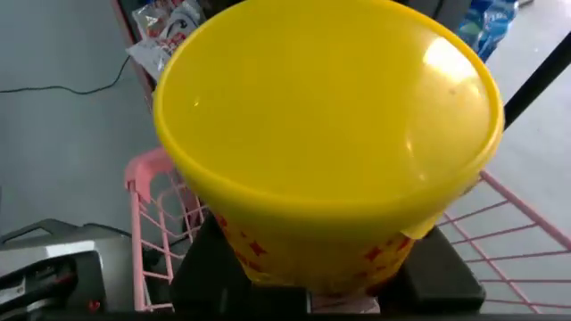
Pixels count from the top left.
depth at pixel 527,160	1.15 meters
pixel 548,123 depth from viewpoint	1.22 meters
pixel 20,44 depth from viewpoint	1.46 meters
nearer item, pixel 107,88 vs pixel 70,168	pixel 70,168
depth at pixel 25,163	1.13 meters
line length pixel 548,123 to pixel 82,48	2.13 meters
